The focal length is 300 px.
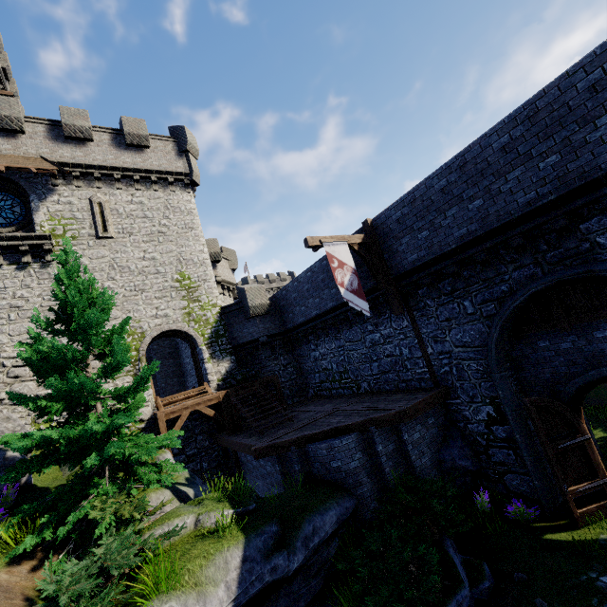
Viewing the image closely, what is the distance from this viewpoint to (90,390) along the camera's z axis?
7777 mm

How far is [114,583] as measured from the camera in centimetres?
559

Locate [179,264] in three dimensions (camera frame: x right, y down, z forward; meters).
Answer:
(-7.58, -2.41, 18.59)

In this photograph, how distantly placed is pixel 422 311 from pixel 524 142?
233 inches

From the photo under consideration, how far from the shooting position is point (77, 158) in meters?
17.1

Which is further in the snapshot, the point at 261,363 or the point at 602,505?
the point at 261,363

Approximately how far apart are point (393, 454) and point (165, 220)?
58.5ft

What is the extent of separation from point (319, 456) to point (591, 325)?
28.7 ft

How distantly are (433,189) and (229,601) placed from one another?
11643 millimetres

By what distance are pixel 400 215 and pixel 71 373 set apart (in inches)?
432

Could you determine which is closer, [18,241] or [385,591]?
[385,591]

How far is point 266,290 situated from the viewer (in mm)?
58000

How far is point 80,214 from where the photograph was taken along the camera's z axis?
656 inches

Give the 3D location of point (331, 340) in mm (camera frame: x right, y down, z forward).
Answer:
(1514, 1976, 16422)

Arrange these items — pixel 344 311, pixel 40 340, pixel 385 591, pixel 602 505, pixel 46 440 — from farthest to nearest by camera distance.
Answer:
pixel 344 311 → pixel 602 505 → pixel 40 340 → pixel 46 440 → pixel 385 591

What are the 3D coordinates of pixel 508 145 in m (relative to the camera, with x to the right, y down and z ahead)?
(5.45, -4.20, 8.06)

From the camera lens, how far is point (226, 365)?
59.7 feet

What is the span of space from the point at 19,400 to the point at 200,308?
11.2 m

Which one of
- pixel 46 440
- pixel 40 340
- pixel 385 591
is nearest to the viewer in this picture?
pixel 385 591

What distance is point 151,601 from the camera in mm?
5195

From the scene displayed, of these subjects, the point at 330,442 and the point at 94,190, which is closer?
the point at 330,442

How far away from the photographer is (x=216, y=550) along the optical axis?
6.13 m

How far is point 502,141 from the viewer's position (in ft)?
26.8
